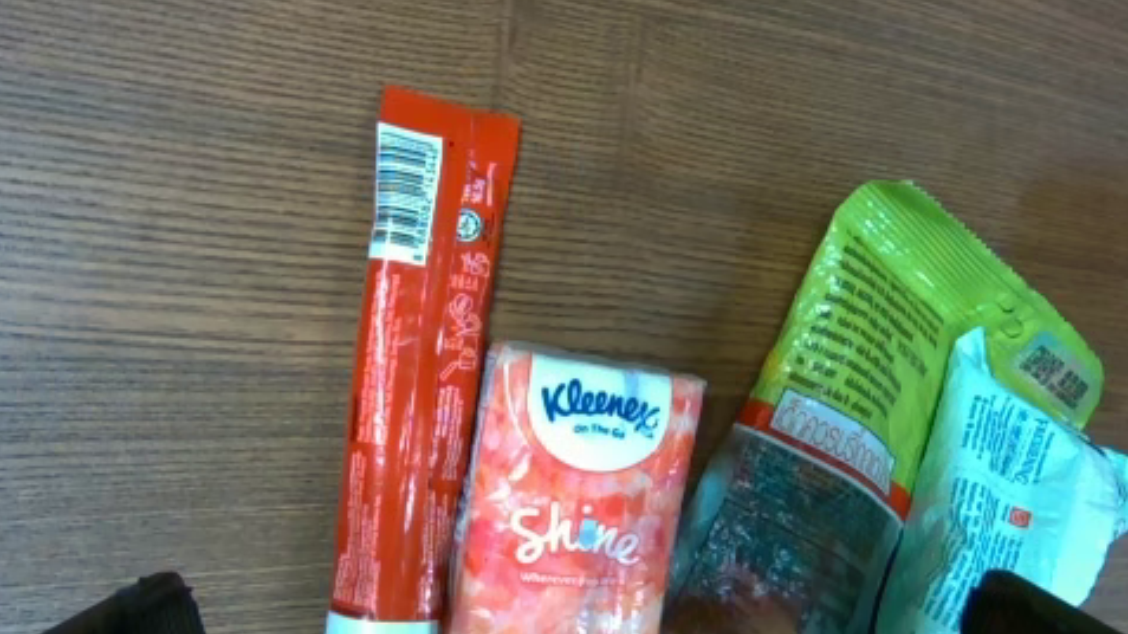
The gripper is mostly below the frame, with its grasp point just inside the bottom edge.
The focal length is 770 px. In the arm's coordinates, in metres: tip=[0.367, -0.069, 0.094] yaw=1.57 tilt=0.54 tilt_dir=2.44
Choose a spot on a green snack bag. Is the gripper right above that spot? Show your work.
Green snack bag: at (798, 509)
Spot straight below the gripper: (441, 463)
Error right in the image ≈ 0.094 m
Error up in the image ≈ -0.017 m
Image right, in the arm's axes = (cos(yaw), sin(yaw)) = (cos(1.57), sin(1.57)) = (0.001, 1.000)
Image up, in the arm's axes = (-sin(yaw), cos(yaw)) = (-1.000, 0.001)
Move = error right × image right + error up × image up = 0.094 × (0.001, 1.000) + (-0.017) × (-1.000, 0.001) = (0.017, 0.094) m
New position = tip + move = (0.367, -0.069) + (0.017, 0.094) = (0.384, 0.025) m
Distance to move = √(0.017² + 0.094²) = 0.096 m
Lined up (within 0.02 m)? 0.096 ≥ 0.02, so no
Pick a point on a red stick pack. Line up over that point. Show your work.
Red stick pack: at (445, 171)
Spot straight below the gripper: (441, 463)
Error right in the image ≈ 0.002 m
Error up in the image ≈ 0.070 m
Image right, in the arm's axes = (cos(yaw), sin(yaw)) = (cos(1.57), sin(1.57)) = (0.001, 1.000)
Image up, in the arm's axes = (-sin(yaw), cos(yaw)) = (-1.000, 0.001)
Move = error right × image right + error up × image up = 0.002 × (0.001, 1.000) + 0.070 × (-1.000, 0.001) = (-0.070, 0.002) m
New position = tip + move = (0.367, -0.069) + (-0.070, 0.002) = (0.297, -0.067) m
Distance to move = √((-0.070)² + 0.002²) = 0.070 m
Lined up already (within 0.02 m)? 0.070 ≥ 0.02, so no
